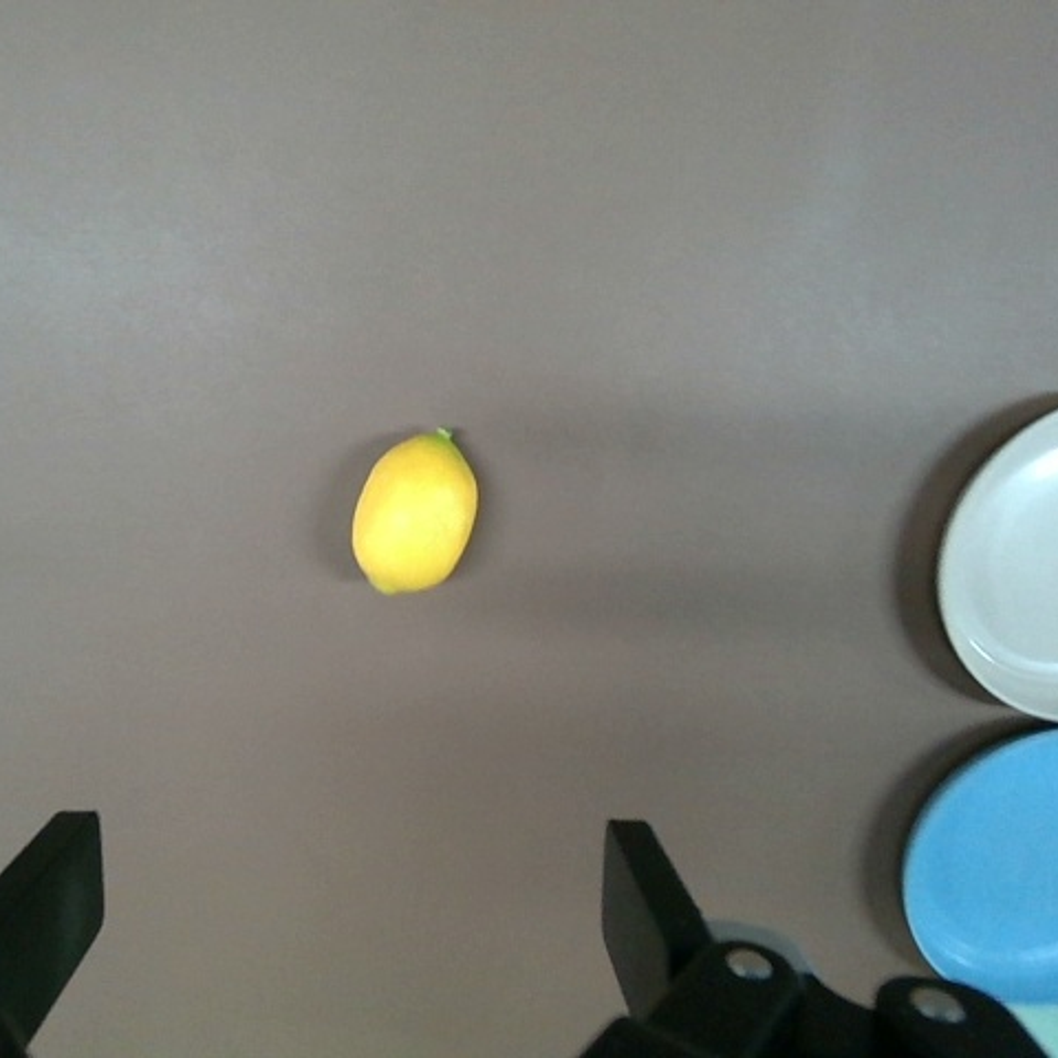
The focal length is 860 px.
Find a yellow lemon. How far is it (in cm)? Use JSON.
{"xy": [417, 514], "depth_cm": 43.8}
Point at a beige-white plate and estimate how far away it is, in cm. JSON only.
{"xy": [1034, 560], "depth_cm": 50.4}
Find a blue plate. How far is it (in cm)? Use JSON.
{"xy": [1017, 867], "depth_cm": 55.2}
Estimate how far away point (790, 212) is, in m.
0.472
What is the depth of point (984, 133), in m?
0.466
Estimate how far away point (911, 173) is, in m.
0.469
